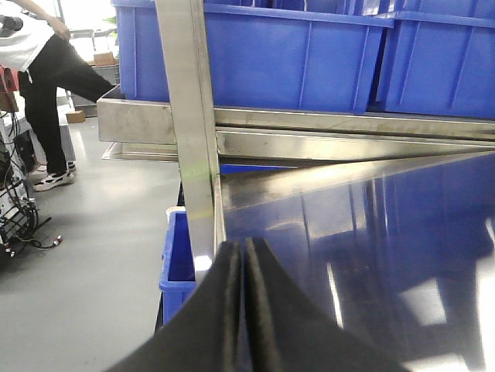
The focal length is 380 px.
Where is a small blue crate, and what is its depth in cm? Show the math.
Position in the image: (437, 71)
Edges: (435, 113), (441, 15)
Size in pixels = √((441 − 435)² + (113 − 15)²) = 98 px
True size ≈ 17.2 cm
Depth = focal length × true size / size in pixels = 380 × 17.2 / 98 = 66.7 cm
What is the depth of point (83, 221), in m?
2.115
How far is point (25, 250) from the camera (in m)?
1.882
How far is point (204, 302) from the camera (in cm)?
8.2
